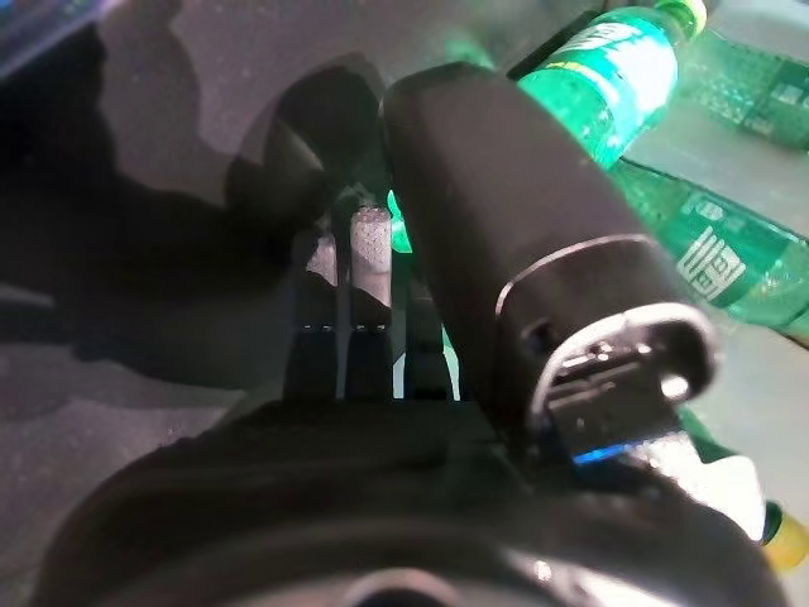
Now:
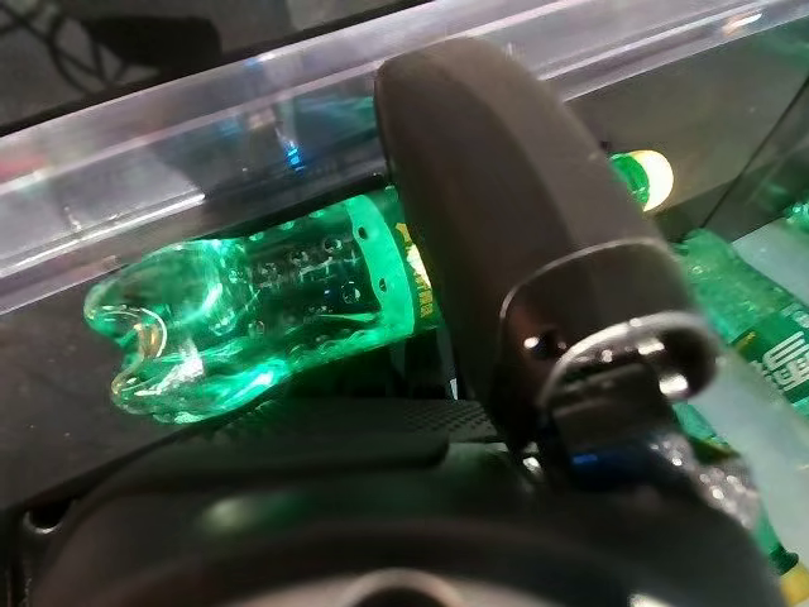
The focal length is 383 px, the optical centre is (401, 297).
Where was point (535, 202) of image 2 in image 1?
on the gripper
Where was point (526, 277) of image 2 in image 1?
on the gripper
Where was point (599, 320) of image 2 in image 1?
on the gripper
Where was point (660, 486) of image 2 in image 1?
on the gripper
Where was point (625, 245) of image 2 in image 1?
on the gripper
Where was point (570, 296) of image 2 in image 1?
on the gripper
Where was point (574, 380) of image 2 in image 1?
on the gripper
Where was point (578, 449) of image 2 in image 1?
on the gripper
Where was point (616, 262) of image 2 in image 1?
on the gripper
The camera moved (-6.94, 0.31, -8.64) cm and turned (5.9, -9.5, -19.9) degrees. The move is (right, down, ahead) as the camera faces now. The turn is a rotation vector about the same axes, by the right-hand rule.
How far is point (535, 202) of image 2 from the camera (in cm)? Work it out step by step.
Match in image 1: it moves with the camera, so can't triangulate
Depth ≈ 5.7 cm
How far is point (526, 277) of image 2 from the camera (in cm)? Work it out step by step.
Match in image 1: it moves with the camera, so can't triangulate
Depth ≈ 5.4 cm
